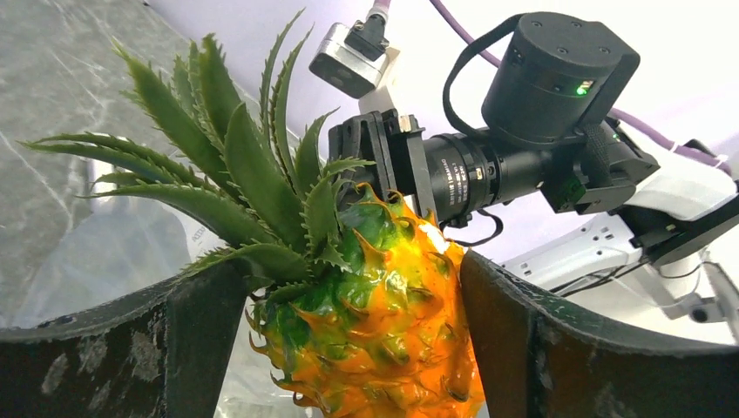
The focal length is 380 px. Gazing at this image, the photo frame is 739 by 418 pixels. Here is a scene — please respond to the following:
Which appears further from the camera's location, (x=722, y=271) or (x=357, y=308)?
(x=722, y=271)

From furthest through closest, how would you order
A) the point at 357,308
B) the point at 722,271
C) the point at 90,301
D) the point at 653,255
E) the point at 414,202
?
the point at 722,271 > the point at 653,255 > the point at 90,301 > the point at 414,202 > the point at 357,308

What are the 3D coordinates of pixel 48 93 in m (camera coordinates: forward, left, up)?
(0.445, 0.384, 0.141)

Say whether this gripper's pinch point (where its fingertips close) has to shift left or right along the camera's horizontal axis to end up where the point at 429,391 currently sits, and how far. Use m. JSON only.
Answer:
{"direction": "right", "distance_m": 0.025}

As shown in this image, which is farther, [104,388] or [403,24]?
[403,24]

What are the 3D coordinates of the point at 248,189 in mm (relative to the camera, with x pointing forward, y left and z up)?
(111, 35, 7)

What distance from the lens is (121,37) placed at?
1.912ft

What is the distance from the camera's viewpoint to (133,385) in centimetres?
7.7

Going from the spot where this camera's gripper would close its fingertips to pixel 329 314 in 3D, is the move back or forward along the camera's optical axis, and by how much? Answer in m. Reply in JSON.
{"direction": "back", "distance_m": 0.035}

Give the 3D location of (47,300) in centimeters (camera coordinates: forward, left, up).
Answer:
(32.6, 28.2, -7.8)

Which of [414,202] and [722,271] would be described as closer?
[414,202]

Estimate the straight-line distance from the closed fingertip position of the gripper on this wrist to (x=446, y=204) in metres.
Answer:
0.104

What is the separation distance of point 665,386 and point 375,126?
0.603 ft

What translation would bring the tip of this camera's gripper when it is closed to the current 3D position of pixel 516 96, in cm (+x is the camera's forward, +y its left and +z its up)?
(6.4, -9.0, 8.3)

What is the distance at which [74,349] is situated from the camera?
2.41 inches

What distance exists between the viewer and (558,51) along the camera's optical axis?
192 millimetres

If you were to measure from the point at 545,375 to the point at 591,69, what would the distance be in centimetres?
17.3

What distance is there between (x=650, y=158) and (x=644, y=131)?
7.0cm

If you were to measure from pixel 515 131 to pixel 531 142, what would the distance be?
1.4 centimetres

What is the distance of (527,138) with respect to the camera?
0.757 ft

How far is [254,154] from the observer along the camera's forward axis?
0.355 ft

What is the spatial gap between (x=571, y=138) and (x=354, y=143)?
142 mm

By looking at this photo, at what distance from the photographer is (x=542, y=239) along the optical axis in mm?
776

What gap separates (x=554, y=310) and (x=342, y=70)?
0.630ft

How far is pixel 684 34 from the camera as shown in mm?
551

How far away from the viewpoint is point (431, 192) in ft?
0.712

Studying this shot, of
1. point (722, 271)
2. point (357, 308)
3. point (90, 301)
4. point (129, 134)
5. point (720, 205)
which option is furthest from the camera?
point (722, 271)
